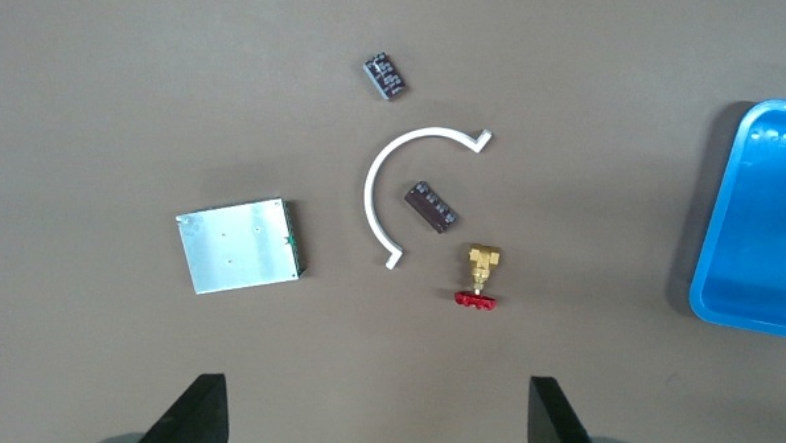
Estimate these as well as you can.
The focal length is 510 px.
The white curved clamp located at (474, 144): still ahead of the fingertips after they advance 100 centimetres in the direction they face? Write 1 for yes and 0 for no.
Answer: 0
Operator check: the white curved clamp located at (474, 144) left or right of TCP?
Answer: Right for the white curved clamp located at (474, 144).
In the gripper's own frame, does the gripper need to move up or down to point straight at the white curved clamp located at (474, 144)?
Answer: It's up in the gripper's frame.
